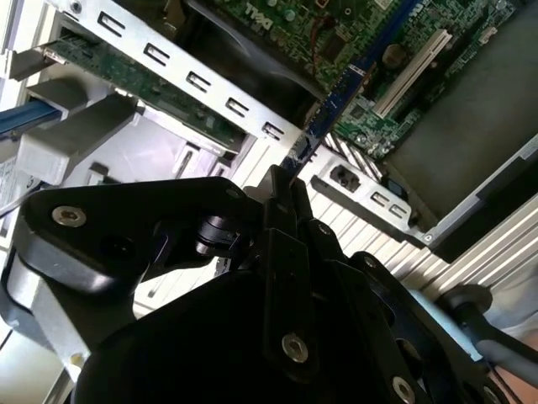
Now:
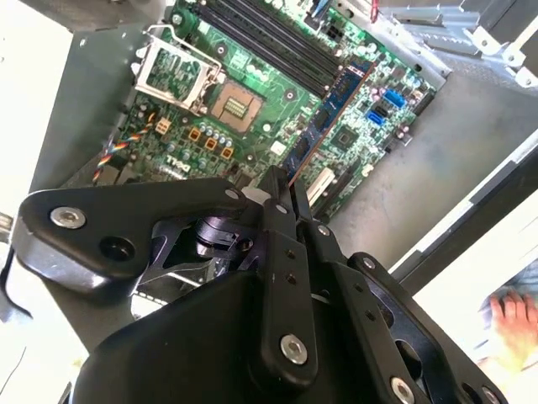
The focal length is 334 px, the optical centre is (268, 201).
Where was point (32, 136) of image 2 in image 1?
out of view
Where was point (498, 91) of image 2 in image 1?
out of view
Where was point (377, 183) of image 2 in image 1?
[505, 45]
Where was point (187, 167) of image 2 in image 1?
[268, 23]
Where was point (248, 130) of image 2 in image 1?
out of view
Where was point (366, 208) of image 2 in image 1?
[490, 75]
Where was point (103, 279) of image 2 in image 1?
on the gripper
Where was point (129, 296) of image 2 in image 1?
on the gripper
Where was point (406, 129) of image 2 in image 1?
out of view
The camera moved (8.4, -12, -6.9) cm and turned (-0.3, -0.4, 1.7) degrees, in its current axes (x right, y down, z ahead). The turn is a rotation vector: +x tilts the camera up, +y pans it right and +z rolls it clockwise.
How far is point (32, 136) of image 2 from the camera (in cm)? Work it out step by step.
In image 1: out of view, so can't triangulate
Depth ~ 19.0 cm
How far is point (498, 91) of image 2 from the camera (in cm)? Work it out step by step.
In image 1: out of view, so can't triangulate
Depth ~ 25.7 cm
